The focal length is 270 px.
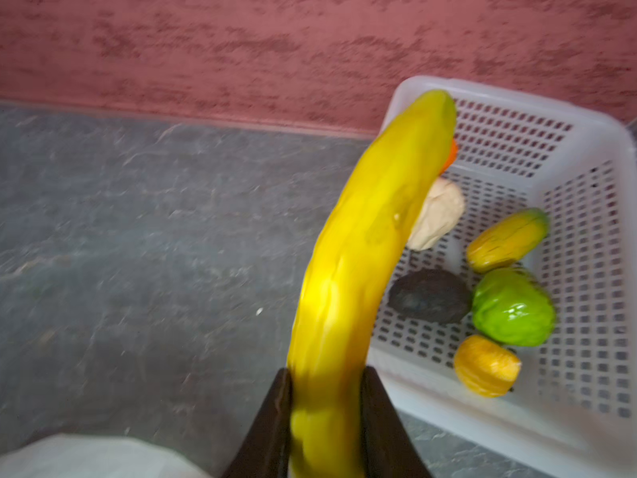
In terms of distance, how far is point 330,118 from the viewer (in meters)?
0.454

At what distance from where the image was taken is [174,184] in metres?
0.429

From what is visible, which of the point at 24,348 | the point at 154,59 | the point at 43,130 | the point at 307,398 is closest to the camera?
the point at 307,398

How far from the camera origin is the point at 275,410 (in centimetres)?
7.4

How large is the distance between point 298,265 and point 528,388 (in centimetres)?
29.1

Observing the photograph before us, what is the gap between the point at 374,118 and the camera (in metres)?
0.434

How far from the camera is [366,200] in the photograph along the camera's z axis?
0.079 m

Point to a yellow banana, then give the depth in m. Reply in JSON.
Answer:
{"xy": [369, 232], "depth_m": 0.077}

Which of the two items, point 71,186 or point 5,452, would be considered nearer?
point 5,452

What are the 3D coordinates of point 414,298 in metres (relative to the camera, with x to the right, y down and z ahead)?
(0.104, 0.059, 0.289)

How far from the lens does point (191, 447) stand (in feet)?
0.972

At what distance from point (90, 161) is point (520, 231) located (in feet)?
2.120

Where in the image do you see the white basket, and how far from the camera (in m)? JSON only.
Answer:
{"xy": [604, 136], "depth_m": 0.299}

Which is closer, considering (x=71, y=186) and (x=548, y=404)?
(x=548, y=404)

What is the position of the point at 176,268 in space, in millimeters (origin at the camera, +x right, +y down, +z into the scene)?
(-196, 38, 375)

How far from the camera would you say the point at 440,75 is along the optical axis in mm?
356

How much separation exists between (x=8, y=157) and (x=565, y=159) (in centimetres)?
85.7

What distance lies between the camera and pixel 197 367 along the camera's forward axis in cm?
32.6

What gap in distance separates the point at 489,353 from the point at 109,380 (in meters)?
0.426
